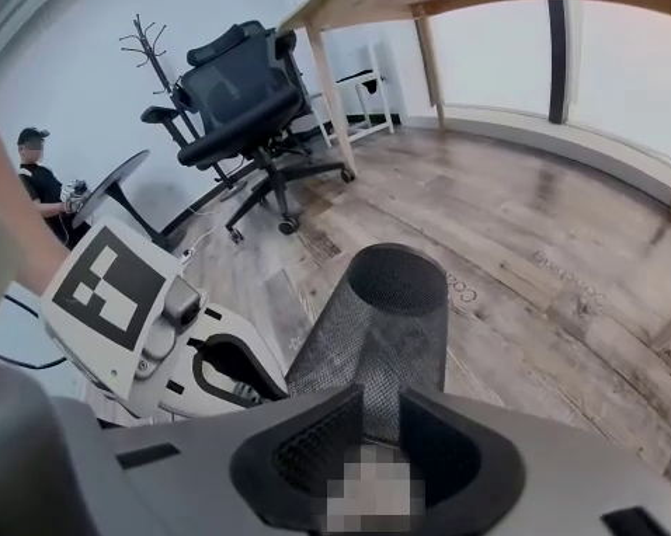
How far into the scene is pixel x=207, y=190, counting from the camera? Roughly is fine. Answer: about 1880 mm
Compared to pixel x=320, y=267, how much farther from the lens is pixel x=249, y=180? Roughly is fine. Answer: about 1098 mm
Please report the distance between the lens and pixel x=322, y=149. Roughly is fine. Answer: about 1550 mm
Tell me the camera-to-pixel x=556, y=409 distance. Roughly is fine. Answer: about 183 mm
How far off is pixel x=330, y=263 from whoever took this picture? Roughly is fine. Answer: about 641 mm
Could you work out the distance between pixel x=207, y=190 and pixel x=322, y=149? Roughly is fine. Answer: about 1151 mm
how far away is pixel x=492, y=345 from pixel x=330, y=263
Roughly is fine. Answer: about 475 mm
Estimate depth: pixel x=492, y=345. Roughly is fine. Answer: about 307 mm
